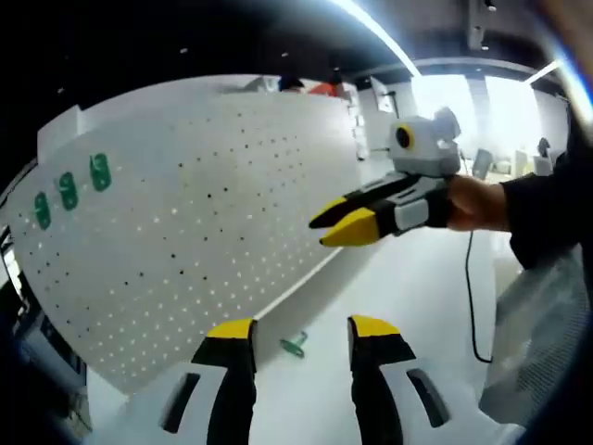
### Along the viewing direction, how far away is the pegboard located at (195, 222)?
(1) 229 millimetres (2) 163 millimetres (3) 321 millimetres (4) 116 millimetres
1

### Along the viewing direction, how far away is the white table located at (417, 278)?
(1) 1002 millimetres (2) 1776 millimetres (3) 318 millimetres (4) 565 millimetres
3

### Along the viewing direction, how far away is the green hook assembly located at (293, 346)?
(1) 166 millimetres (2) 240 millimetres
2

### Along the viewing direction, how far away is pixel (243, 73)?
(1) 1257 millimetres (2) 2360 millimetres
2

